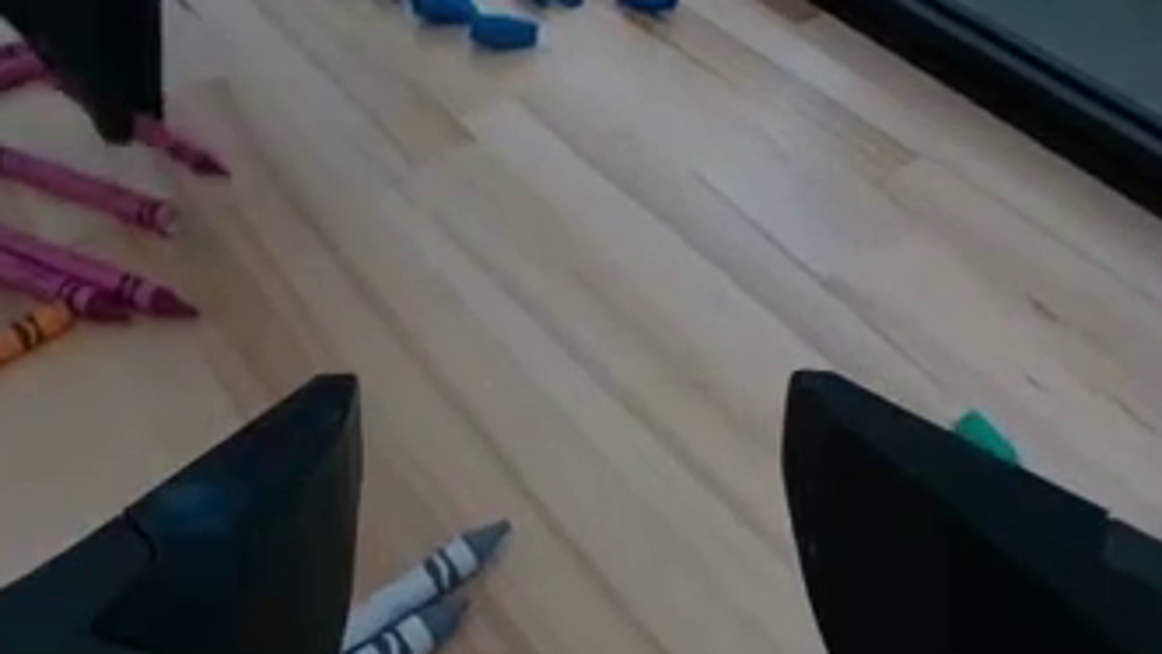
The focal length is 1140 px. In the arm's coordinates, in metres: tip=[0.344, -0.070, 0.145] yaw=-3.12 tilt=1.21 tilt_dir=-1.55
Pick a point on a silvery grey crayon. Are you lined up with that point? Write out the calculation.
Silvery grey crayon: pixel (460, 561)
Spot straight below the gripper: below the image
Offset right in the image ≈ -0.014 m
Offset up in the image ≈ 0.077 m
Image right, in the arm's axes = (cos(yaw), sin(yaw)) = (cos(-3.12), sin(-3.12)) = (-1.000, -0.022)
Image up, in the arm's axes = (-sin(yaw), cos(yaw)) = (0.022, -1.000)
Move = offset right × image right + offset up × image up = -0.014 × (-1.000, -0.022) + 0.077 × (0.022, -1.000) = (0.016, -0.077) m
Goal = tip + move = (0.344, -0.070) + (0.016, -0.077) = (0.360, -0.147) m
Distance to move = √(0.016² + (-0.077)²) = 0.079 m
Lined up (within 0.02 m)? 0.079 ≥ 0.02, so no
